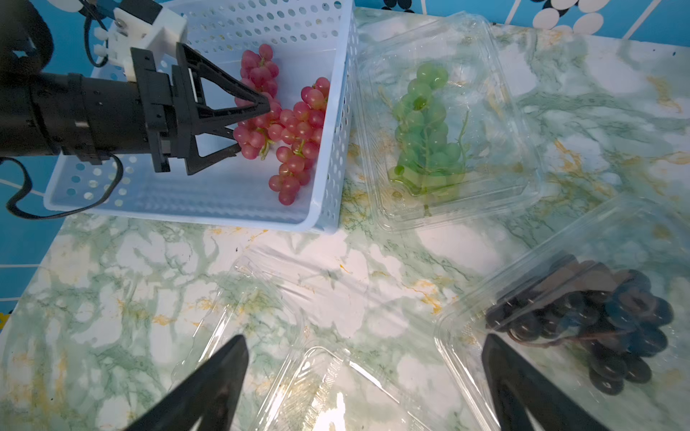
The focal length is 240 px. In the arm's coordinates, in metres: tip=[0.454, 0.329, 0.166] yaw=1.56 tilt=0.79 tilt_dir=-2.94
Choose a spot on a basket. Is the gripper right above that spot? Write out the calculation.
Basket: at (307, 29)
Where the gripper would land: (391, 314)
Offset right in the image: about -0.090 m
Offset up in the image: about 0.312 m
Image right, in the arm's axes = (cos(yaw), sin(yaw)) = (cos(1.56), sin(1.56)) = (0.011, 1.000)
Image up, in the arm's axes = (-sin(yaw), cos(yaw)) = (-1.000, 0.011)
Move = offset right * image right + offset up * image up = -0.090 * (0.011, 1.000) + 0.312 * (-1.000, 0.011) = (-0.313, -0.087) m
Goal = tip + move = (0.454, 0.329) + (-0.313, -0.087) = (0.141, 0.242) m
Length of the move = sqrt((-0.313)^2 + (-0.087)^2) = 0.325 m
Lined up (within 0.02 m)? 0.325 >= 0.02, so no
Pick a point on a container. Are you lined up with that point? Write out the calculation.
Container: at (451, 159)
Where the gripper would land: (391, 314)
Offset right in the image: about 0.065 m
Offset up in the image: about 0.134 m
Image right, in the arm's axes = (cos(yaw), sin(yaw)) = (cos(1.56), sin(1.56)) = (0.011, 1.000)
Image up, in the arm's axes = (-sin(yaw), cos(yaw)) = (-1.000, 0.011)
Move = offset right * image right + offset up * image up = 0.065 * (0.011, 1.000) + 0.134 * (-1.000, 0.011) = (-0.133, 0.066) m
Goal = tip + move = (0.454, 0.329) + (-0.133, 0.066) = (0.321, 0.395) m
Length of the move = sqrt((-0.133)^2 + 0.066^2) = 0.148 m
Lined up (within 0.02 m)? 0.148 >= 0.02, so no
